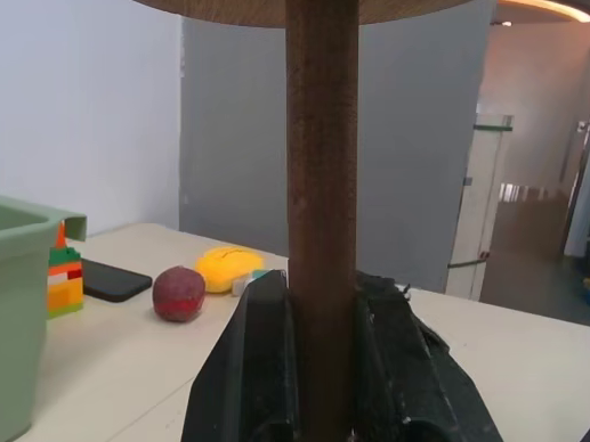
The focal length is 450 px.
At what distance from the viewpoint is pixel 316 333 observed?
0.260 feet

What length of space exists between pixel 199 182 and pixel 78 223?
0.637 meters

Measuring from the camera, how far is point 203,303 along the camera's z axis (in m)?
0.539

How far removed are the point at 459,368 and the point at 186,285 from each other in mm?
442

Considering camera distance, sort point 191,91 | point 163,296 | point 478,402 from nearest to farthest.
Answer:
point 478,402 < point 163,296 < point 191,91

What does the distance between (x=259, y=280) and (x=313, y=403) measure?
0.025m

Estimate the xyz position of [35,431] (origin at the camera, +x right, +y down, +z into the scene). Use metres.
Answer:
(-0.187, 0.152, 0.307)

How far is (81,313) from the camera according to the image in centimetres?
48.8

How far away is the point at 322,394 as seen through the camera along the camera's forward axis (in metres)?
0.079

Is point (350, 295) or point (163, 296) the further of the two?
point (163, 296)

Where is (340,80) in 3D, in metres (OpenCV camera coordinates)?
(0.008, -0.024, 0.079)

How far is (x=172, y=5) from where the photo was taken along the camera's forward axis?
0.392 feet

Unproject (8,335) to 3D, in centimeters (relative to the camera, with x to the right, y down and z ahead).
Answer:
(-18.1, 7.2, 27.2)

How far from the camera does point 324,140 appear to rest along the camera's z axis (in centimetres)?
7.6

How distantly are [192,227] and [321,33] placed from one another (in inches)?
36.60

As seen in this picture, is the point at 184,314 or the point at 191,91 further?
the point at 191,91

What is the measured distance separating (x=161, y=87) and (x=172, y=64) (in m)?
0.055

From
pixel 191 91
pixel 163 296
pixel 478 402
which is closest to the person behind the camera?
pixel 478 402

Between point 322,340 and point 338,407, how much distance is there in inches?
0.50

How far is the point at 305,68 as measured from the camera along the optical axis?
79 millimetres

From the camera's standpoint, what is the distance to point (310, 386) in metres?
0.079

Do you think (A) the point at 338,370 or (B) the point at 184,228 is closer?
(A) the point at 338,370

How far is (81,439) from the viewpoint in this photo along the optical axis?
30.5 cm
